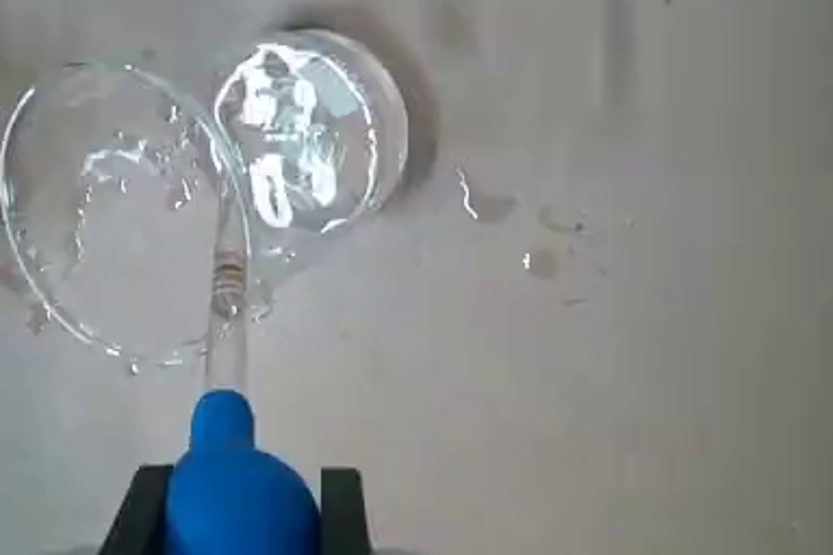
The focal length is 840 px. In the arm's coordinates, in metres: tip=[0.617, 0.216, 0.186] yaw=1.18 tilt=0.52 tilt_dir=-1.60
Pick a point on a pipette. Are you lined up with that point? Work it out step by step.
Pipette: pixel (233, 408)
Spot straight below the gripper: (511, 232)
Error right in the picture: about -0.007 m
Error up in the picture: about 0.015 m (as if seen from straight overhead; perspective puts the point's pixel below the landing spot)
Picture right, in the arm's axes = (cos(yaw), sin(yaw)) = (cos(1.18), sin(1.18)) = (0.381, 0.925)
Picture up, in the arm's axes = (-sin(yaw), cos(yaw)) = (-0.925, 0.381)
Move = error right * picture right + error up * picture up = -0.007 * (0.381, 0.925) + 0.015 * (-0.925, 0.381) = (-0.017, -0.001) m
New position = tip + move = (0.617, 0.216) + (-0.017, -0.001) = (0.600, 0.215) m
Length of the move = sqrt((-0.017)^2 + (-0.001)^2) = 0.017 m
Lined up (within 0.02 m)? 0.017 < 0.02, so yes
